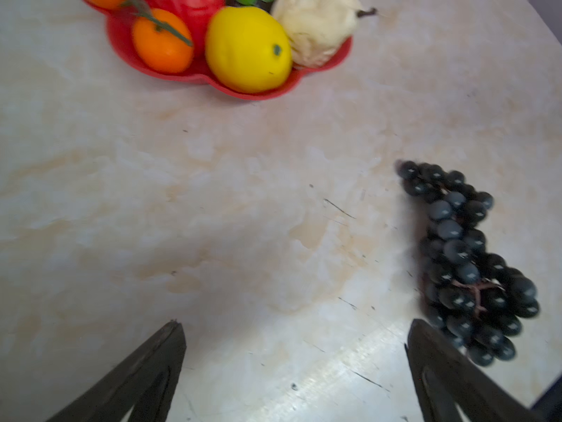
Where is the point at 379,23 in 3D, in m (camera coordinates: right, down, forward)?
(0.135, -0.240, 0.308)

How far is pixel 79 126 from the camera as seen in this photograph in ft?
0.686

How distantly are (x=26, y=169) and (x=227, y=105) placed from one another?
0.167m

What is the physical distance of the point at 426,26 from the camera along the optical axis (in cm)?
32.5

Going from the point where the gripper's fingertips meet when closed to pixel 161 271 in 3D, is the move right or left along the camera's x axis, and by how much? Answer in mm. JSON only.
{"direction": "left", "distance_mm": 99}

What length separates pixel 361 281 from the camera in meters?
0.216

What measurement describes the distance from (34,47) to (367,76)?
0.336 metres

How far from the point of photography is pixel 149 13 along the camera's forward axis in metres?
0.168

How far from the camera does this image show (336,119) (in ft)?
0.843

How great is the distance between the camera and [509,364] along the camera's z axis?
0.220 meters

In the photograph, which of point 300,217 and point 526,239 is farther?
point 526,239

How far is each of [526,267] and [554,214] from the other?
0.091 metres

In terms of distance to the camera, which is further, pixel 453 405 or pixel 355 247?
pixel 355 247

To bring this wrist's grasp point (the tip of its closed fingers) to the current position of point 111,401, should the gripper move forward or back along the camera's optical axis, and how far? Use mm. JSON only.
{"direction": "back", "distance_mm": 32}

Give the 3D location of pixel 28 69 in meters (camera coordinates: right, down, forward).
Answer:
(-0.220, -0.116, 0.214)

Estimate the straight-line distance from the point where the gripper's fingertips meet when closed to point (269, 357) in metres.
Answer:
0.111

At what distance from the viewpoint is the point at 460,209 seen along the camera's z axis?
0.205 meters

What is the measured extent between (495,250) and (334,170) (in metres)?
0.198

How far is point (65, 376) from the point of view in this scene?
6.62 inches

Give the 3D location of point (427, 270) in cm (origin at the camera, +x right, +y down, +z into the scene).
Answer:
(13.6, 5.1, 21.4)

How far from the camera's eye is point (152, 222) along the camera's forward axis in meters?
0.200

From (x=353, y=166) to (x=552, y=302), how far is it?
0.258 metres

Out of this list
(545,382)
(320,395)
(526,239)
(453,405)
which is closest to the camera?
(453,405)

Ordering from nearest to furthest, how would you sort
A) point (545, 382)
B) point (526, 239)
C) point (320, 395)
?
point (320, 395)
point (545, 382)
point (526, 239)

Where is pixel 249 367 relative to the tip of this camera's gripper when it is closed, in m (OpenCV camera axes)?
(-0.028, 0.064, 0.089)

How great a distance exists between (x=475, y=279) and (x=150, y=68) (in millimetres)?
309

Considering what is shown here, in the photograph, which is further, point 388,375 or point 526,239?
point 526,239
